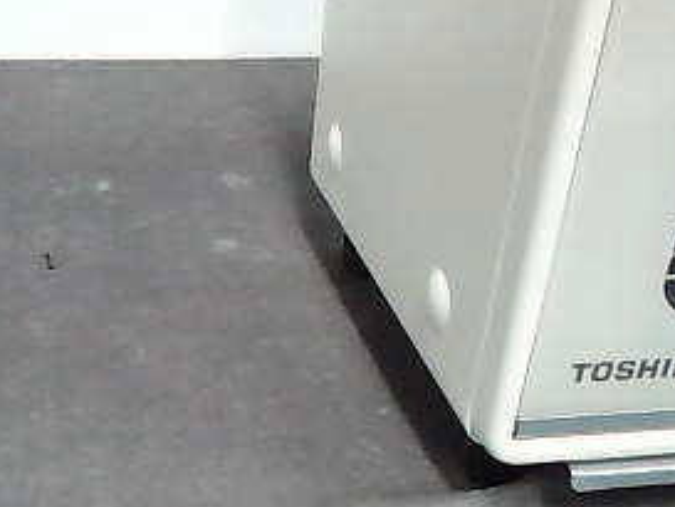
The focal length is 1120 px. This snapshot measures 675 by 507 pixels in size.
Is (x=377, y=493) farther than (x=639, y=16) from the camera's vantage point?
Yes

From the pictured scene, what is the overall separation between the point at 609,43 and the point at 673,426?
11.8 centimetres

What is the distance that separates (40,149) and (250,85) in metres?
0.158

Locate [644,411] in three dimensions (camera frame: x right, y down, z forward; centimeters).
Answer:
(8.5, 4.5, 32.3)

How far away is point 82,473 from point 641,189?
178 millimetres

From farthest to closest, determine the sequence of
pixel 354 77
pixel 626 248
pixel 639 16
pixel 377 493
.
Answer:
1. pixel 354 77
2. pixel 377 493
3. pixel 626 248
4. pixel 639 16

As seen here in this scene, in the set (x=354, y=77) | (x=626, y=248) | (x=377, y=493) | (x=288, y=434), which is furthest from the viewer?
(x=354, y=77)

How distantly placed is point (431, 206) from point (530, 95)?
7.1 cm

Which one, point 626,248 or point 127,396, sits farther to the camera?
point 127,396

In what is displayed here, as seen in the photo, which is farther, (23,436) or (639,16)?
(23,436)

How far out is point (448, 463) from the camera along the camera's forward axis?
35.9cm

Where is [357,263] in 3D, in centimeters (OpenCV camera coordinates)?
(0.8, 0.4, 47.3)

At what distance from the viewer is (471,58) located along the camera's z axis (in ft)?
1.037

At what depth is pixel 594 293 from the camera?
0.980 ft

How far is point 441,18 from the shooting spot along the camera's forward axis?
337mm

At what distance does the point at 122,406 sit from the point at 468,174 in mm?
139

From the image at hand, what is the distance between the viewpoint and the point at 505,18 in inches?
11.57

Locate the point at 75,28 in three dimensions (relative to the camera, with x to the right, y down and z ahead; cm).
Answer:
(-16.2, -13.9, 70.3)

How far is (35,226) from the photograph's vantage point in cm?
48.9

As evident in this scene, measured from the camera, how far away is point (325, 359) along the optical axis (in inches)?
16.14

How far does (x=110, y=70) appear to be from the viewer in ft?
2.268

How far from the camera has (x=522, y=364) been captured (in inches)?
11.95

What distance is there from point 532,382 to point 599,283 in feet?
0.105
